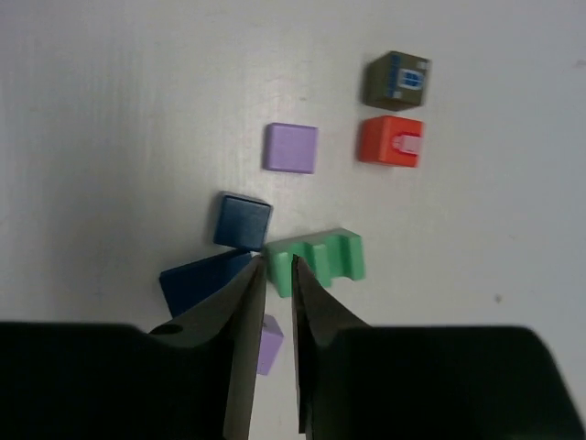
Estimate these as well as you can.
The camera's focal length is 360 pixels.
### If this photo were printed on thin paper and held up to a light, would the green stepped block at (332, 252) look to the left or right of the blue block at (243, 220) when seen from the back?
left

### If the gripper were lined up over the green stepped block at (332, 252) but meant to reach the blue block at (243, 220), which way should it shift in the image, right or left?
left

### Suppose the gripper picks items starting from the bottom of the frame and working up. Which of the purple cube at (271, 336) or the green stepped block at (332, 252) does it pick second?
the green stepped block

